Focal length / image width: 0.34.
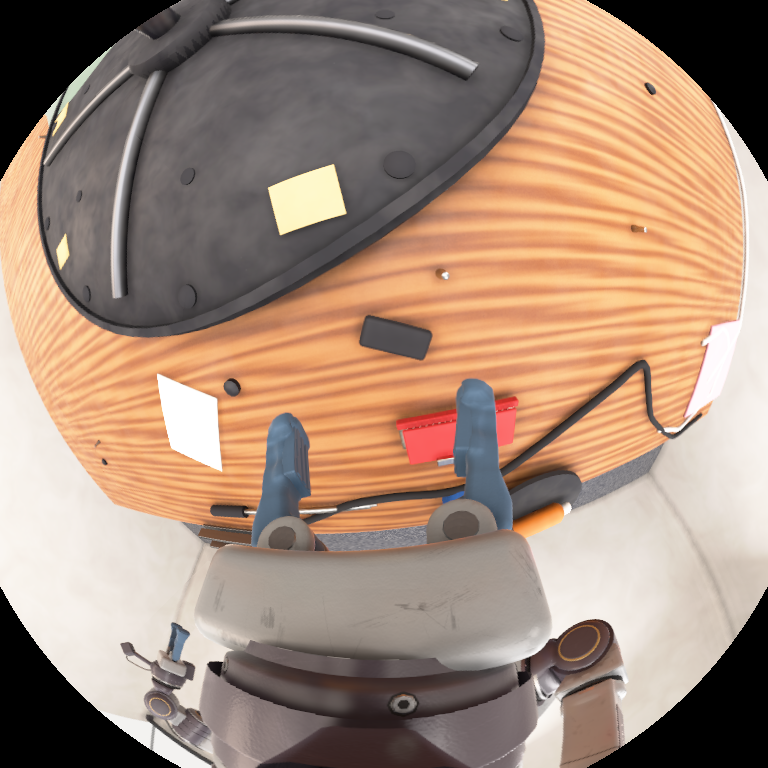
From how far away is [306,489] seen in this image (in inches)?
3.71

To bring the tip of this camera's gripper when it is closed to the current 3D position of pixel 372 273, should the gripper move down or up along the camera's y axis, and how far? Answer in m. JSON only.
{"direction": "up", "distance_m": 0.105}

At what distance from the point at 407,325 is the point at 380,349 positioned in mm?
31

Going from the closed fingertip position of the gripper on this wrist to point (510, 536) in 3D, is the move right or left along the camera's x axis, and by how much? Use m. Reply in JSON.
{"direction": "right", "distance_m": 0.026}

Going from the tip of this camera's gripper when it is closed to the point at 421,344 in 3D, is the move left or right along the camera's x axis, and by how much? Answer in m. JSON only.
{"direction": "right", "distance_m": 0.035}

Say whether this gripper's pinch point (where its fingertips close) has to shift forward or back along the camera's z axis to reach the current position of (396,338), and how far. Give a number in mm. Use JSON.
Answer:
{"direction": "forward", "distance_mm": 95}

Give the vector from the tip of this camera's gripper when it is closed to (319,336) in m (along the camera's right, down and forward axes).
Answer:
(-0.055, -0.057, 0.106)

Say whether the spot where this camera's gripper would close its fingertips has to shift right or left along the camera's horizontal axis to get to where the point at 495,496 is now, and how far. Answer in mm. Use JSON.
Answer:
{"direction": "right", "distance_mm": 34}

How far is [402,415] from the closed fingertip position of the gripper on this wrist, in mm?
152

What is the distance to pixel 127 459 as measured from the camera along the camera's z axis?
0.344 m

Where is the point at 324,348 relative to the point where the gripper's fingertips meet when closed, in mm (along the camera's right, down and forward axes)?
(-52, -47, 112)

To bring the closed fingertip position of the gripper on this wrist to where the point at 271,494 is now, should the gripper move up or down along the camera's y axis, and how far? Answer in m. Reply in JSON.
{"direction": "down", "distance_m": 0.025}

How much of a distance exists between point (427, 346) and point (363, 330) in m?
0.056

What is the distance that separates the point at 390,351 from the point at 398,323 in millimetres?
25

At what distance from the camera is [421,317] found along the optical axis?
0.720ft

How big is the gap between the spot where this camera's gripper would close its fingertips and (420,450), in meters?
0.160

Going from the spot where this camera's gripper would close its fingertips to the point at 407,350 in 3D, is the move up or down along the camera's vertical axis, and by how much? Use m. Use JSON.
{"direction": "up", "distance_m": 0.043}

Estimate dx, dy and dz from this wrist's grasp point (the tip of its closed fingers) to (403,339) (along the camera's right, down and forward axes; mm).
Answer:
(19, -52, 95)

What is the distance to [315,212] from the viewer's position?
14.9 cm

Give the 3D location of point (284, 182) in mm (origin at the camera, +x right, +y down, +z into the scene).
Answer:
(-70, -141, 136)
